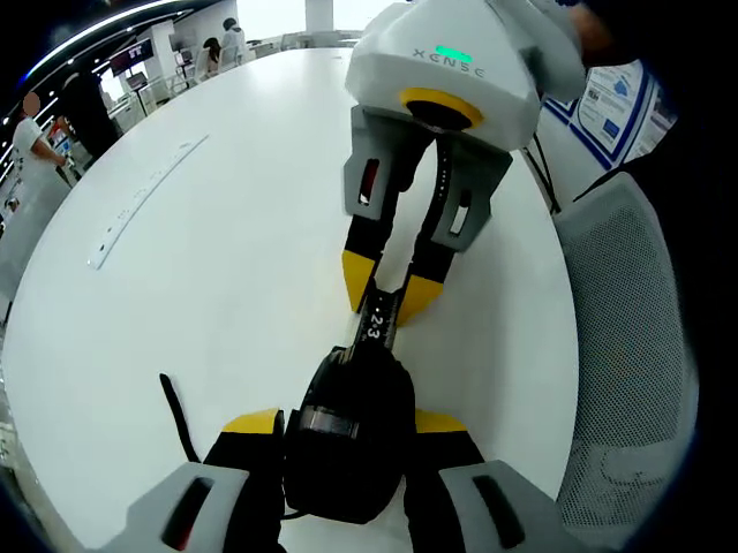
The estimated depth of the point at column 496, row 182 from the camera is 10.5 centimetres.
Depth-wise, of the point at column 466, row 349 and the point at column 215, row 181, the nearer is the point at column 466, row 349.
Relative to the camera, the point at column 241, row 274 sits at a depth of 19.3 centimetres.
